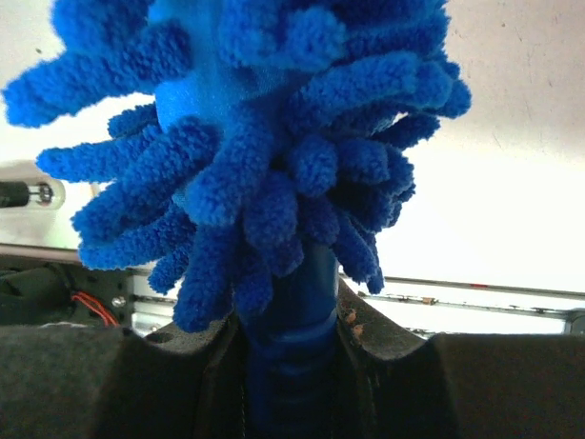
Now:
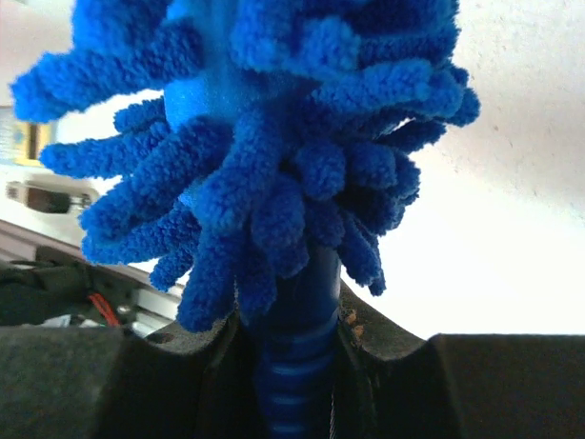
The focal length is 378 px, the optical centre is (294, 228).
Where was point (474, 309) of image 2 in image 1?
[506, 209]
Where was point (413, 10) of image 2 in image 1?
moved
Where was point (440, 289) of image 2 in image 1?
[470, 197]
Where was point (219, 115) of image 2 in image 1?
moved
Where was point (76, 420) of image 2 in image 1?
on the gripper
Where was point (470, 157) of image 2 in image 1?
[480, 57]
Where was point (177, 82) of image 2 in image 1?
moved
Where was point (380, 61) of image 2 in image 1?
moved
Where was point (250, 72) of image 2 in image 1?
moved
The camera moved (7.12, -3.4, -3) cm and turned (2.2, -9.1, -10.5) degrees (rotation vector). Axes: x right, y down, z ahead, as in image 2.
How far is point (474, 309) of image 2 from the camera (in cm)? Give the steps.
Match in image 1: (506, 209)
Lens distortion: small
Without the rotation = (506, 209) rotated by (-2.2, 9.1, 10.5) degrees = (592, 271)
Shift in x = 592 - 474 = 118 px
Pixels from centre = 592 - 294 = 298 px
Depth = (focal length × move right - pixels from centre × move ahead) / shift = (378 × 7.12 - 298 × (-3)) / 118 = (2691.36 - (-894)) / 118 = 3585.36 / 118 = 30.4 cm
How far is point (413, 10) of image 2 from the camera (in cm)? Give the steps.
Match in image 1: it moved, so can't triangulate
Estimated depth ≈ 6.9 cm
